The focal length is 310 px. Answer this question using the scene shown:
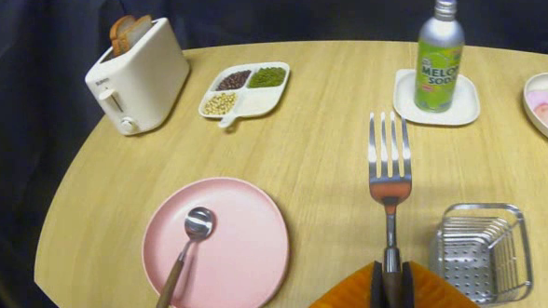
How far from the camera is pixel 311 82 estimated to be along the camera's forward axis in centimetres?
54.3

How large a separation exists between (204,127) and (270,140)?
14.3cm

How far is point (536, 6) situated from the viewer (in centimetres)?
39.8

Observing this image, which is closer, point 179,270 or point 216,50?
point 179,270

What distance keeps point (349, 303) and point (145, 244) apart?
0.350 m

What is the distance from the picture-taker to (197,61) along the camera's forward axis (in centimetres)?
72.8

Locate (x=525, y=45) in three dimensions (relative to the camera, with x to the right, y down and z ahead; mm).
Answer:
(561, -305, 490)

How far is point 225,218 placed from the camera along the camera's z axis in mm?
389

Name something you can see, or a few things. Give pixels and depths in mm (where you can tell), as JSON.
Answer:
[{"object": "wire cutlery holder", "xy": [483, 252]}, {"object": "green soda bottle", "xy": [439, 60], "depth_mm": 325}, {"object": "round wooden table", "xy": [329, 120], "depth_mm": 463}, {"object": "spoon", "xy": [185, 250], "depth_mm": 361}, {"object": "pink plate", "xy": [236, 269], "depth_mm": 339}, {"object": "fork", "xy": [390, 167]}]

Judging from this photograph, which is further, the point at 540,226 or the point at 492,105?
the point at 492,105

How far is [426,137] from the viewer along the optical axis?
0.386m

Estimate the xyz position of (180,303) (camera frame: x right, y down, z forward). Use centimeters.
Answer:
(-13.4, 20.0, 31.8)

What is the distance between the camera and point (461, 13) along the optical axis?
0.508 metres

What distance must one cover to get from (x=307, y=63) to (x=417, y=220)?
16.58 inches

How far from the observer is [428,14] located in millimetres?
548

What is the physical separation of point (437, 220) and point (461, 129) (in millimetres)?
171

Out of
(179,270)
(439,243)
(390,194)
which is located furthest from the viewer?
(179,270)

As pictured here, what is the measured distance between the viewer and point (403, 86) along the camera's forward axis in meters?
0.463
